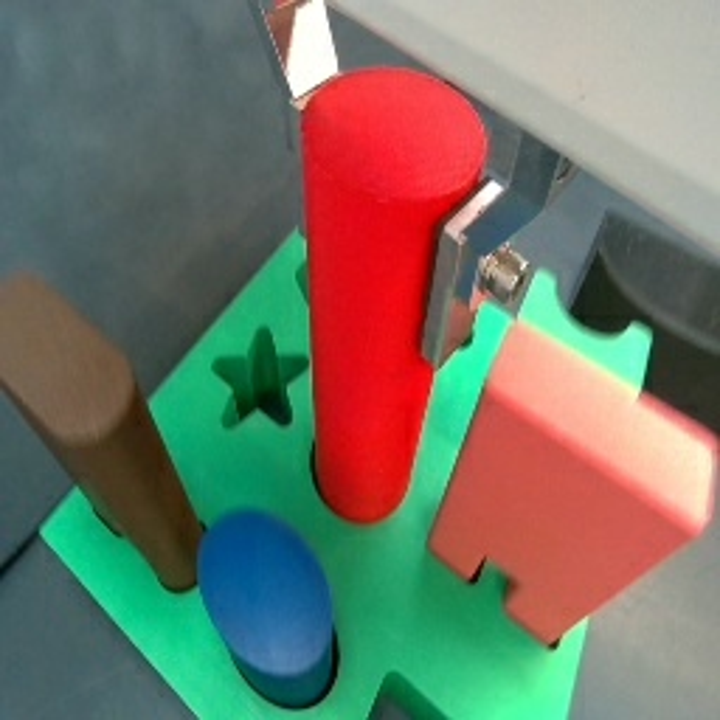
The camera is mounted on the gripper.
[request] So how far is the surface at (350, 46) from the surface at (307, 606)?
A. 15.4 inches
B. 28.3 inches
[reply] A
[request] the depth at the surface at (307, 606)?
A. 3.0 inches
B. 5.7 inches
[reply] B
[request] Can you tell how far the surface at (406, 282) is from the camera?
A. 4.9 inches
B. 8.5 inches
[reply] A
[request] What depth does the camera see the surface at (468, 535) at?
A. 7.2 inches
B. 12.2 inches
C. 4.3 inches
[reply] A
